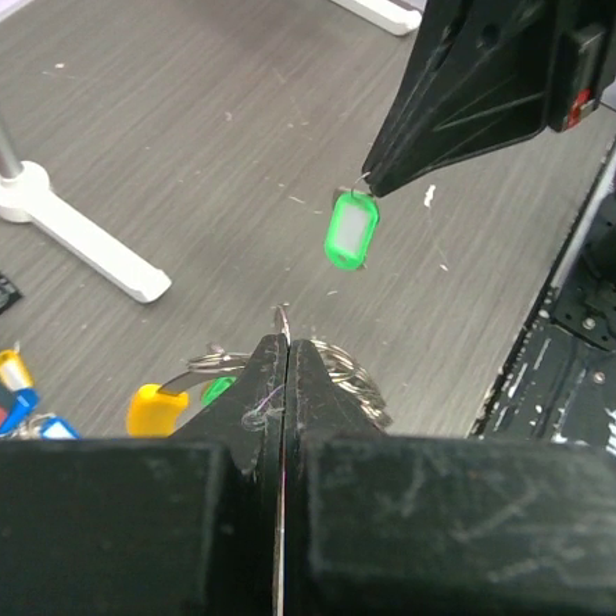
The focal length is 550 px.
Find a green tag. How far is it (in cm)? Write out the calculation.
Position in the image: (355, 212)
Edge pixels: (329, 225), (372, 236)
Size in pixels = √((372 - 329)² + (236 - 225)²) = 44 px
Physical size ≈ 2.1 cm
Depth = focal length × physical size / size in pixels = 550 × 2.1 / 44 = 26.2 cm
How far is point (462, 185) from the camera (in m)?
0.619
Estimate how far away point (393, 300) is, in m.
0.544
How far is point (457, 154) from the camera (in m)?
0.246
